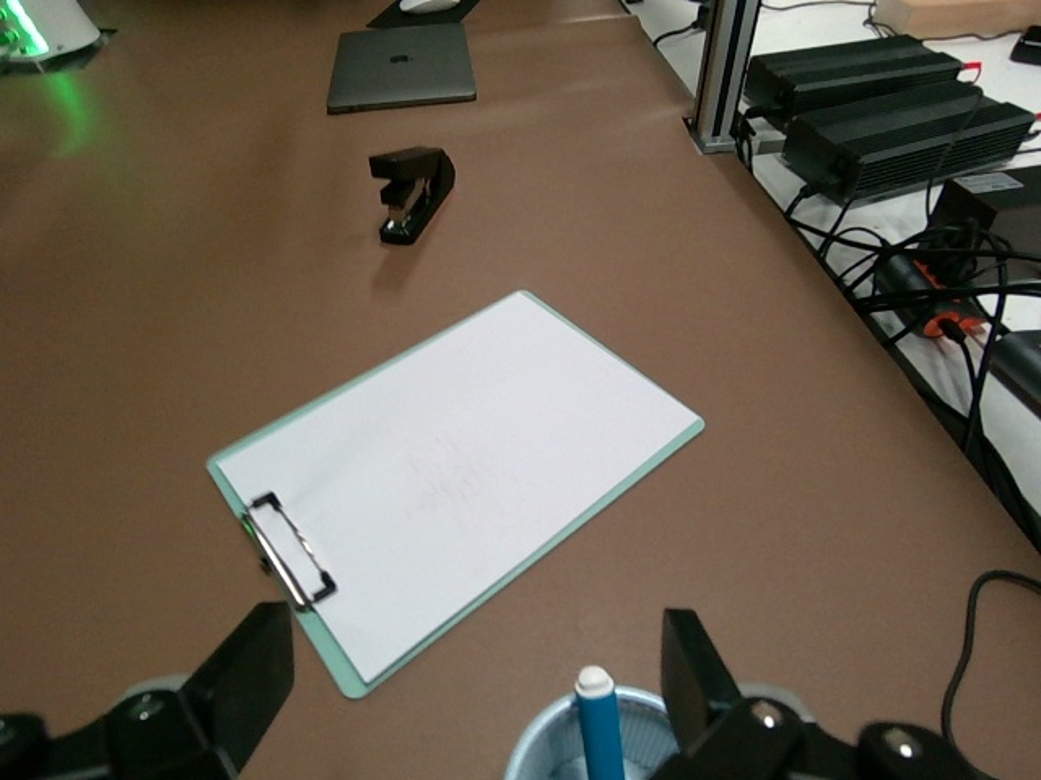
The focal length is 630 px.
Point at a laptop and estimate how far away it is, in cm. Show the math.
Position in the image: (399, 65)
Opposite edges: (332, 73), (470, 60)
Apparent span = √((470 − 332)² + (73 − 60)²) = 139 px
Real span ≈ 21.2 cm
Distance from the camera = focal length × real span ÷ apparent span = 630 × 21.2 ÷ 139 = 96.1 cm
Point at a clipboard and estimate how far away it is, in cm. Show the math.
Position in the image: (396, 499)
Opposite edges: (280, 580), (631, 369)
Apparent span = √((631 − 280)² + (580 − 369)²) = 410 px
Real span ≈ 30.4 cm
Distance from the camera = focal length × real span ÷ apparent span = 630 × 30.4 ÷ 410 = 46.7 cm
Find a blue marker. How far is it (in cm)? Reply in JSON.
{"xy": [594, 686], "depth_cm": 24.0}
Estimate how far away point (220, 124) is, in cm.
87.0
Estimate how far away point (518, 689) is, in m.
0.351
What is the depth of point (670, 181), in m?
0.729
